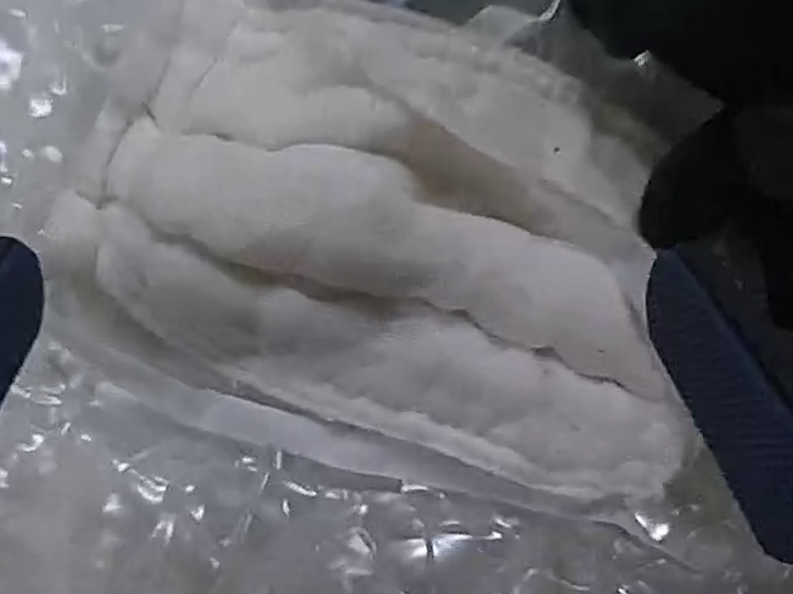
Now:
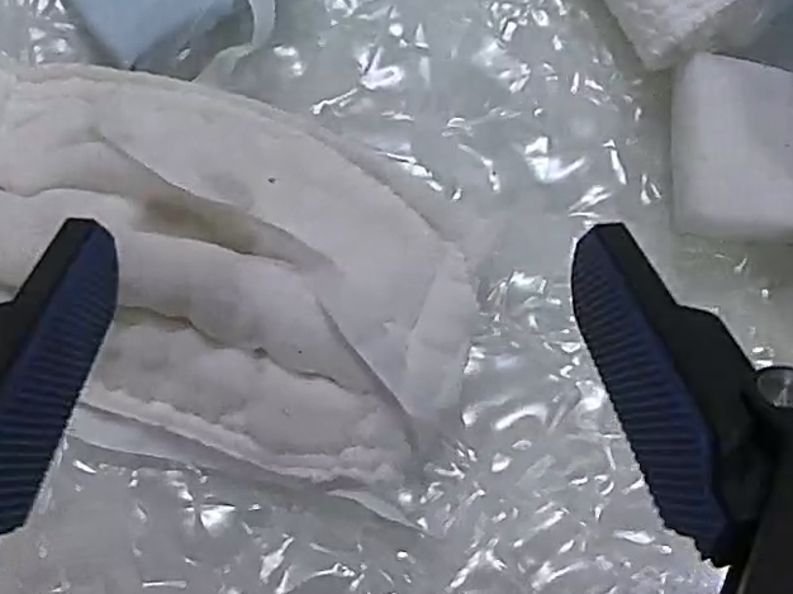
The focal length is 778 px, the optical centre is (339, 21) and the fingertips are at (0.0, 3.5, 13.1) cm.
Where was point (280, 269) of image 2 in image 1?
[581, 255]
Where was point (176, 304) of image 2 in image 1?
[456, 294]
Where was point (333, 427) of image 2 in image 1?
[614, 439]
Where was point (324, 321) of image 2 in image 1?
[629, 315]
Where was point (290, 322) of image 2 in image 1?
[592, 317]
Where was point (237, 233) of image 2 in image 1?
[533, 211]
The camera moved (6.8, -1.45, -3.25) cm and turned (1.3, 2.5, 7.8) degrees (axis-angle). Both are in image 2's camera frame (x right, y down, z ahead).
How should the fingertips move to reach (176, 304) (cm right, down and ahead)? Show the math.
In image 1: (456, 294)
Lens distortion: large, but it has little effect on this depth
Without the rotation = (456, 294) rotated by (-1.3, -2.5, -7.8) degrees = (460, 296)
Disparity in x = 460 - 176 = 284 px
Pixels from centre = 460 - 339 = 121 px
Depth = (focal length * move right - pixels from centre * move ahead) / disparity = (778 * 6.8 - 121 * (-3.25)) / 284 = (5290.4 - (-393.25)) / 284 = 5683.65 / 284 = 20.0 cm
Right of the camera ≈ -4.5 cm
Down from the camera ≈ 7.8 cm
From the fingertips = (right, down, depth) - fingertips = (-4.5, 7.8, 20.0) - (0.0, 3.5, 13.1) = (-4.5, 4.3, 6.9) cm
Would the fingertips close on that exact spot? no
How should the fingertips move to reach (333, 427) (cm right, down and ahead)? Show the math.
In image 1: (614, 439)
Lens distortion: too large to triangulate
Depth by eye ≈ 18.2 cm
Right of the camera ≈ -0.1 cm
Down from the camera ≈ 10.5 cm
From the fingertips = (right, down, depth) - fingertips = (-0.1, 10.5, 18.2) - (0.0, 3.5, 13.1) = (-0.1, 7.0, 5.1) cm
Would the fingertips close on that exact spot? no
